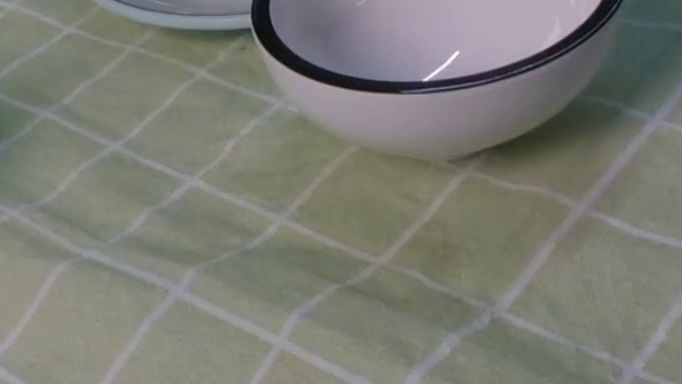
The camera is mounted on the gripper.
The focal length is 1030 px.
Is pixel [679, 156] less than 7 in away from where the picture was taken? nope
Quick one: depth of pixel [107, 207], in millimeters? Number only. 346
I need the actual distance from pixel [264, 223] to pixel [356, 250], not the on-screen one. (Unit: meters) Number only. 0.03
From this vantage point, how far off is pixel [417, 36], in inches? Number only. 14
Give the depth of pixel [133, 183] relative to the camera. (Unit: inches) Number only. 14
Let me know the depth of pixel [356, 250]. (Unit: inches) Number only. 12
